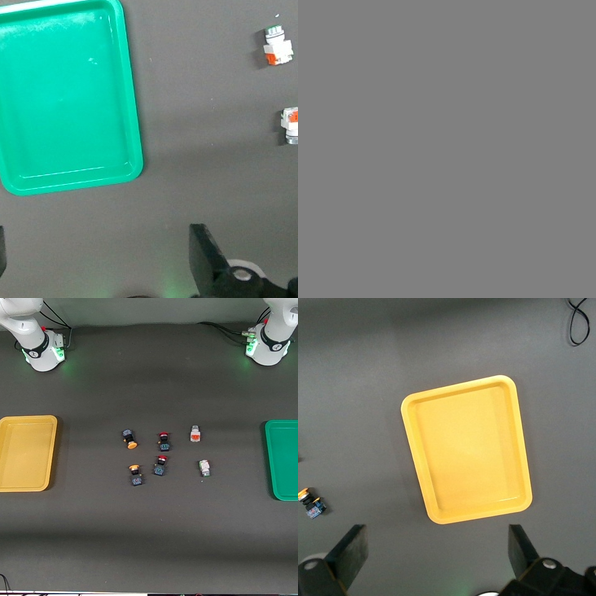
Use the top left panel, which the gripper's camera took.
Figure out whether the green tray @ x=54, y=94 lies left or right of the hand.
[1] right
[2] left
[2] left
how far forward must the claw go to be level with the green tray @ x=54, y=94
[1] 5.5 inches
[2] 7.9 inches
[3] 11.3 inches
[4] 16.1 inches
[4] 16.1 inches
in my own camera frame should I move up or down so I'm pointing straight at the green tray @ x=54, y=94
[1] up
[2] down
[1] up
